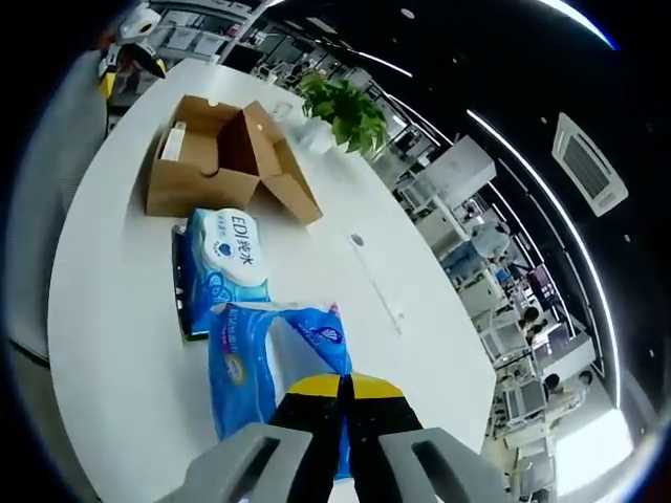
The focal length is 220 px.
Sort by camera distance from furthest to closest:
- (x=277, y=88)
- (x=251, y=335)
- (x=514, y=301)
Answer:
1. (x=514, y=301)
2. (x=277, y=88)
3. (x=251, y=335)

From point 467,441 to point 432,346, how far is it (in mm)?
291

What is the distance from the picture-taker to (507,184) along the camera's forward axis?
4273mm

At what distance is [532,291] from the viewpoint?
7.851 ft

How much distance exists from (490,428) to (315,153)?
343.9 cm

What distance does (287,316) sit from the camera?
13.3cm

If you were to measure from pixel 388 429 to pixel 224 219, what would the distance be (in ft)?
0.802

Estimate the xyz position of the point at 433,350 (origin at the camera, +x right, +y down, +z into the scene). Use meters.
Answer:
(0.216, 0.201, 0.494)

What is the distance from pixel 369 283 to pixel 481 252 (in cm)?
238.6

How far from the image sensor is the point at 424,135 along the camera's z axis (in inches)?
189.28

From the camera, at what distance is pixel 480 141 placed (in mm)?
4040

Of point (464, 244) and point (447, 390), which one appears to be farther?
point (464, 244)

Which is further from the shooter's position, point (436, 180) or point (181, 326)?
point (436, 180)

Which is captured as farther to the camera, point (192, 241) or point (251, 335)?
point (192, 241)

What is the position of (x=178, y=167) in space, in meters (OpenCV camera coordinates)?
(-0.191, -0.118, 0.179)

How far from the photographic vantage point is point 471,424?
1.380ft

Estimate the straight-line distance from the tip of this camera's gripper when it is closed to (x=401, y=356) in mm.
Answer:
308

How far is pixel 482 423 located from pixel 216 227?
80.7 centimetres

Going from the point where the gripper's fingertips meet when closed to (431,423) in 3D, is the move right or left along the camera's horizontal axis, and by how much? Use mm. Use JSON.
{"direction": "right", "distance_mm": 157}

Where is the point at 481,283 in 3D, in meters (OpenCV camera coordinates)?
(1.841, 0.188, 2.609)

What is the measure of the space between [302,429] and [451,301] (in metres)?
0.861

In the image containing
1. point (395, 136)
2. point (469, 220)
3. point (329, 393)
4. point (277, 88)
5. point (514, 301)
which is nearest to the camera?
point (329, 393)

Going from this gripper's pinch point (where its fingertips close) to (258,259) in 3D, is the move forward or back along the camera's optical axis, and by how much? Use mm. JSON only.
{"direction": "forward", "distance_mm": 92}

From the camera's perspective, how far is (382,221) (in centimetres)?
75.4

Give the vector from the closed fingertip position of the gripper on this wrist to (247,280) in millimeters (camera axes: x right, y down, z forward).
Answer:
(-105, -45, 69)

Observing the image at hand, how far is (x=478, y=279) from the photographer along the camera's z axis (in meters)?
2.641

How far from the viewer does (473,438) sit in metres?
0.390
